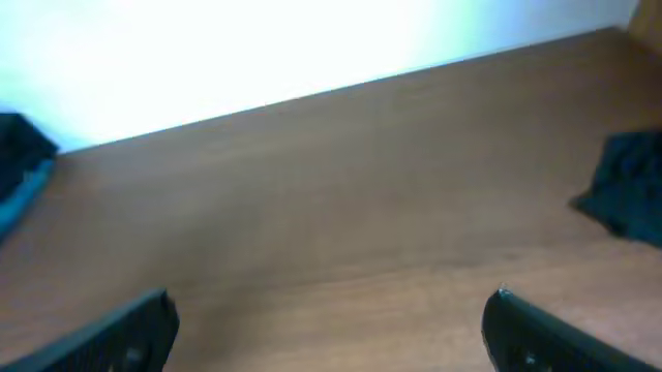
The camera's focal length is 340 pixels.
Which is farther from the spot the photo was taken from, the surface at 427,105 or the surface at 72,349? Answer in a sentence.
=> The surface at 427,105 is farther.
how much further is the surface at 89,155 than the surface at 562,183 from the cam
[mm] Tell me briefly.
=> 267 millimetres, approximately.
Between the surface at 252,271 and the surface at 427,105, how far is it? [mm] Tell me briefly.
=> Roughly 397 millimetres.
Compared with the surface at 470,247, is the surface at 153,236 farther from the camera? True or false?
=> True
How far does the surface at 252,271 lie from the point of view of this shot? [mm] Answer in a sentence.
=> Its depth is about 438 millimetres.
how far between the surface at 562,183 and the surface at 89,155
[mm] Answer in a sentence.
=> It comes to 850 millimetres.
